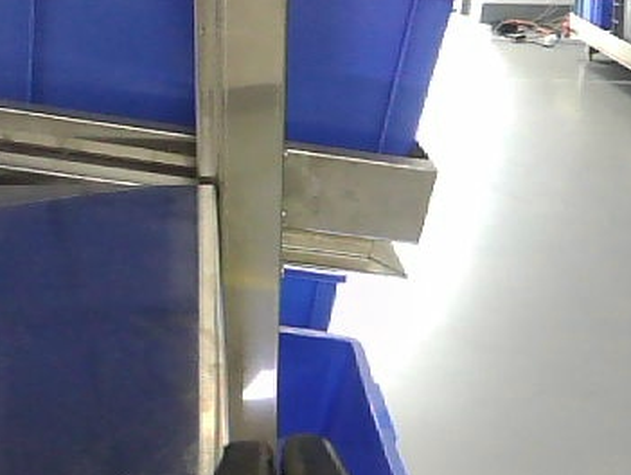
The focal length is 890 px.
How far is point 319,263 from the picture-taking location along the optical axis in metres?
0.782

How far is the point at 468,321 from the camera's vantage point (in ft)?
6.842

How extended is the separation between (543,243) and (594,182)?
0.552m

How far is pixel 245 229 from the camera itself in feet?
2.224

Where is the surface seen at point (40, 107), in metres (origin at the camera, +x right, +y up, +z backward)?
(-0.215, 0.102, -0.694)

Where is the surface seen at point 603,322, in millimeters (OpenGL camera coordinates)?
(667, -201, -2105)

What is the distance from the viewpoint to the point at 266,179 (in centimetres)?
66.4

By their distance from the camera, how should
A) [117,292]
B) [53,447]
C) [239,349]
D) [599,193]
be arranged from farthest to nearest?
[599,193] → [239,349] → [117,292] → [53,447]

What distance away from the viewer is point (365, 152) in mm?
769

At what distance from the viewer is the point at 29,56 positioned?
710 mm

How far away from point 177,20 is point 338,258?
0.240 m

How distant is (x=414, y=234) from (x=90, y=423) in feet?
1.391

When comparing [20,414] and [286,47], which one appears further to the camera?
[286,47]

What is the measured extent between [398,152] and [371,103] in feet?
0.164

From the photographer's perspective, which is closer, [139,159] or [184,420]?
[184,420]

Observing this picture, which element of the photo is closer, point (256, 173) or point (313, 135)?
point (256, 173)

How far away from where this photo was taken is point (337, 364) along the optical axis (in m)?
1.265

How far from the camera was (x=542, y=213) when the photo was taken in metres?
2.691

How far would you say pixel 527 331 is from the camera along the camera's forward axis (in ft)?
6.742

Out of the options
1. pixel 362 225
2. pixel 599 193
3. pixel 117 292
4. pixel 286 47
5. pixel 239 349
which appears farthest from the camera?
pixel 599 193

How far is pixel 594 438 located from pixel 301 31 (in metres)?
1.239

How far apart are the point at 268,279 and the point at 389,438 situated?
511 millimetres

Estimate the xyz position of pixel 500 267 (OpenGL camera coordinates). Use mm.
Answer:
(481, -79, -2345)
